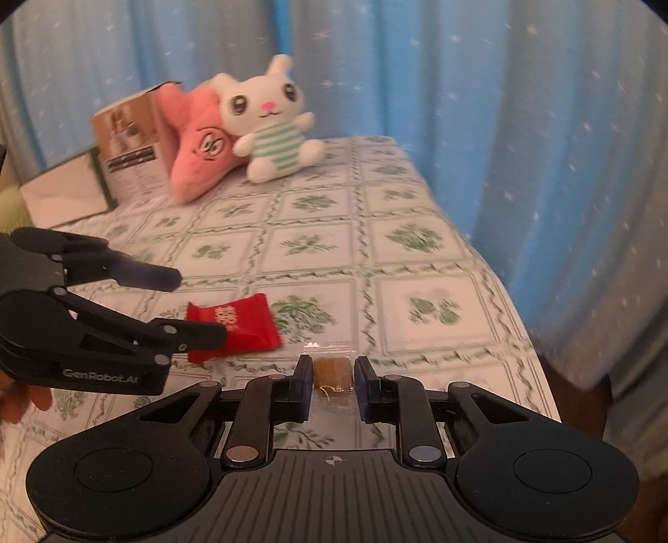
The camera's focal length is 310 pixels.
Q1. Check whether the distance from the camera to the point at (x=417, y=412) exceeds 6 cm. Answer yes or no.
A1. Yes

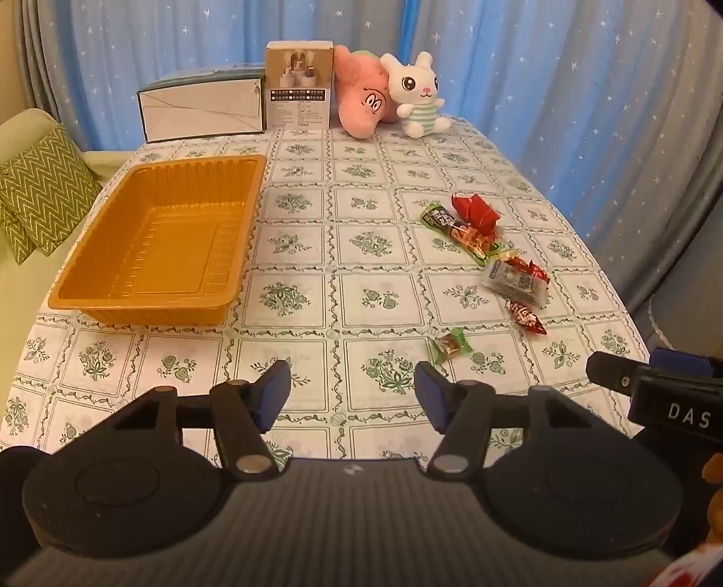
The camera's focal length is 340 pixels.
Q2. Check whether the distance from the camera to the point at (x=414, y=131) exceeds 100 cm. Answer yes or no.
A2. No

